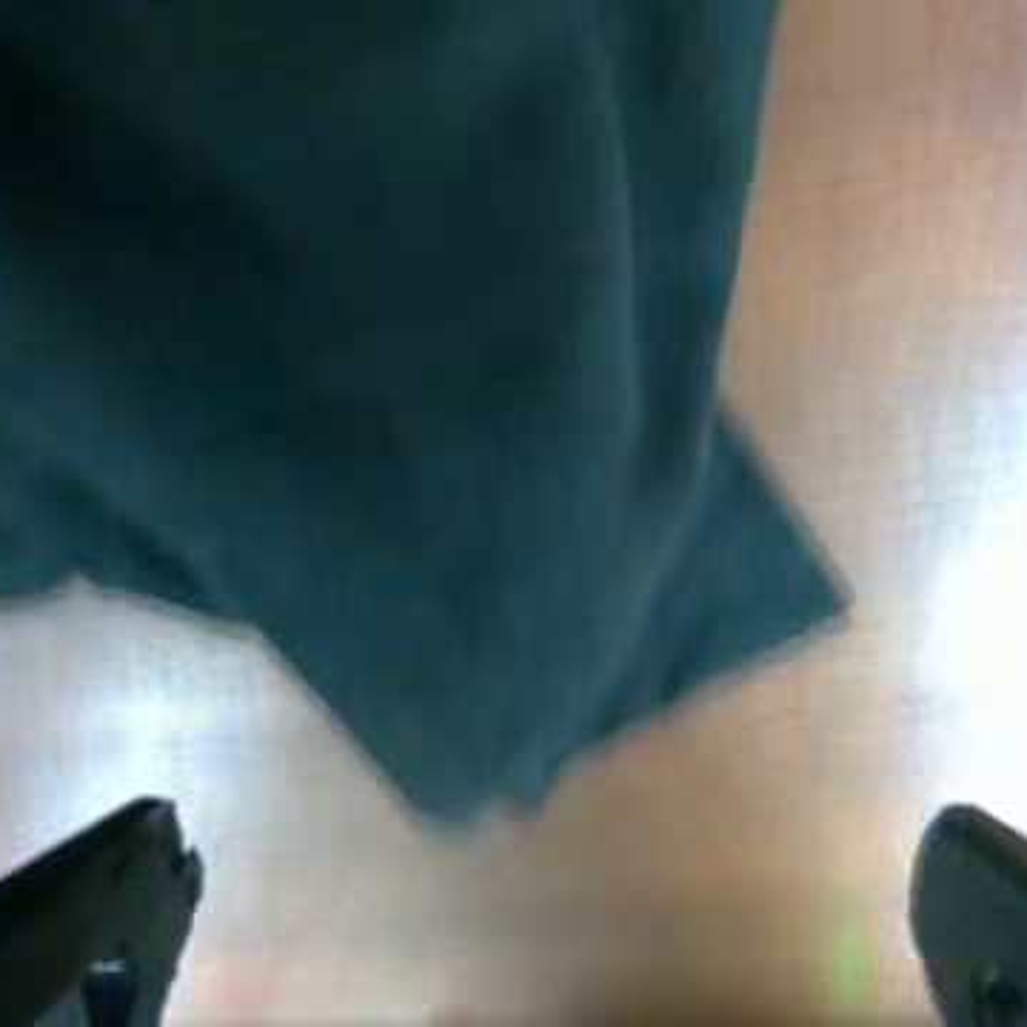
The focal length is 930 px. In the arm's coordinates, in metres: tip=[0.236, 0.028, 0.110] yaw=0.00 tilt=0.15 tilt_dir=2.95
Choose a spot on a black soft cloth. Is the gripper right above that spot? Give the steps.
Black soft cloth: pixel (189, 300)
Where the gripper would land: (631, 477)
Gap right in the picture ≈ -0.090 m
Gap up in the picture ≈ 0.035 m
Picture right, in the arm's axes = (cos(yaw), sin(yaw)) = (cos(0.00), sin(0.00)) = (1.000, 0.000)
Picture up, in the arm's axes = (-sin(yaw), cos(yaw)) = (0.000, 1.000)
Move = gap right * picture right + gap up * picture up = -0.090 * (1.000, 0.000) + 0.035 * (0.000, 1.000) = (-0.090, 0.035) m
Target = tip + move = (0.236, 0.028) + (-0.090, 0.035) = (0.146, 0.063) m
Distance to move = sqrt((-0.090)^2 + 0.035^2) = 0.097 m
Lined up (within 0.02 m)? 0.097 >= 0.02, so no
